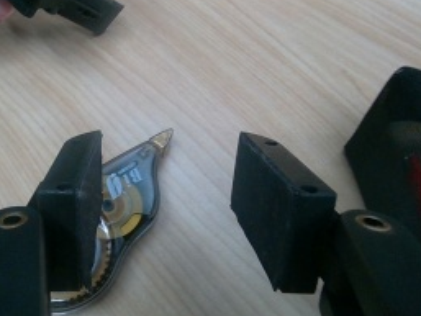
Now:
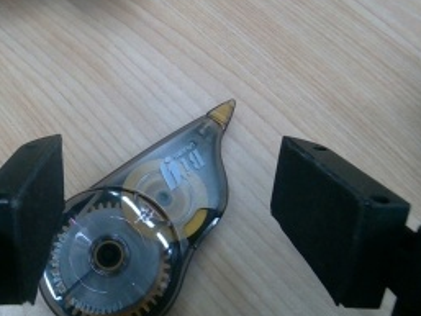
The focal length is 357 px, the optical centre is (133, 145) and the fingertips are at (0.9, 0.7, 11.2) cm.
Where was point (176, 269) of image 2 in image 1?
[112, 260]
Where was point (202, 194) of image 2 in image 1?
[138, 202]
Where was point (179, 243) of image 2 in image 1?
[115, 240]
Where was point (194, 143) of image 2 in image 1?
[135, 163]
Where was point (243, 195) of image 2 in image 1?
[176, 205]
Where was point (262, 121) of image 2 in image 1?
[198, 146]
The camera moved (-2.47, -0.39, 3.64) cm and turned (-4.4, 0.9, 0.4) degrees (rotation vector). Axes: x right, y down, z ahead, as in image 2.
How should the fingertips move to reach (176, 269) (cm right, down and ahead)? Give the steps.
Same point in image 1: (112, 260)
Lens distortion: small
Without the rotation = (112, 260) rotated by (4.4, -0.9, -0.4) degrees = (108, 231)
Shift in x = 108 - 176 = -68 px
Pixels from centre = 108 - 133 = -25 px
Depth = (focal length × move right - pixels from centre × move ahead) / shift = (357 × (-2.47) - (-25) × 3.64) / (-68) = (-881.79 - (-91)) / (-68) = -790.79 / (-68) = 11.6 cm
Right of the camera = (x - centre x) × depth / focal length = (176 - 133) × 11.6 / 357 = 1.4 cm
Down from the camera = (y - centre y) × depth / focal length = (269 - 145) × 11.6 / 357 = 4.0 cm
Offset = (right, down, depth) - fingertips = (1.4, 4.0, 11.6) - (0.9, 0.7, 11.2) = (0.5, 3.3, 0.4) cm
If I closed now, would that point be between the fingertips? no
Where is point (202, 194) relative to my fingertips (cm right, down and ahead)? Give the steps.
Same point in image 1: (138, 202)
Lens distortion: small
Without the rotation = (138, 202) rotated by (4.4, -0.9, -0.4) degrees = (133, 174)
Shift in x = 133 - 202 = -69 px
Pixels from centre = 133 - 133 = 0 px
Depth = (focal length × move right - pixels from centre × move ahead) / shift = (357 × (-2.47) - 0 × 3.64) / (-69) = (-881.79 - 0) / (-69) = -881.79 / (-69) = 12.8 cm
Right of the camera = (x - centre x) × depth / focal length = (202 - 133) × 12.8 / 357 = 2.5 cm
Down from the camera = (y - centre y) × depth / focal length = (194 - 145) × 12.8 / 357 = 1.8 cm
Offset = (right, down, depth) - fingertips = (2.5, 1.8, 12.8) - (0.9, 0.7, 11.2) = (1.6, 1.1, 1.6) cm
If I closed now, would that point be between the fingertips? maybe
